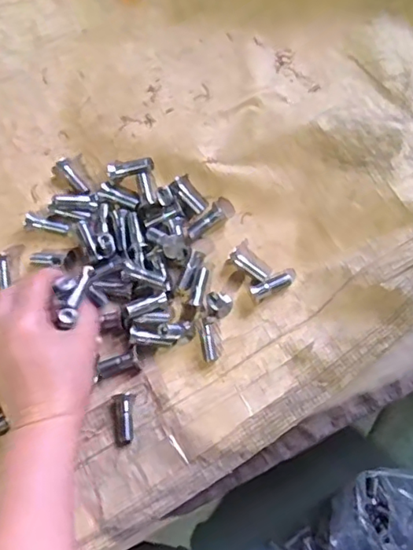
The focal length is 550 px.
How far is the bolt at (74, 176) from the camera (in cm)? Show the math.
Endpoints: (59, 159), (86, 193)
Real size ≈ 3.8 cm
Size in the image = √((86 − 59)² + (193 − 159)²) = 43 px
Distance from the camera = focal length × real size ÷ size in the image = 550 × 3.8 ÷ 43 = 48.6 cm
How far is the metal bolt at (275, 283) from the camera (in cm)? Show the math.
Endpoints: (250, 294), (295, 274)
Real size ≈ 4.0 cm
Size in the image = √((295 − 250)² + (294 − 274)²) = 49 px
Distance from the camera = focal length × real size ÷ size in the image = 550 × 4.0 ÷ 49 = 44.9 cm
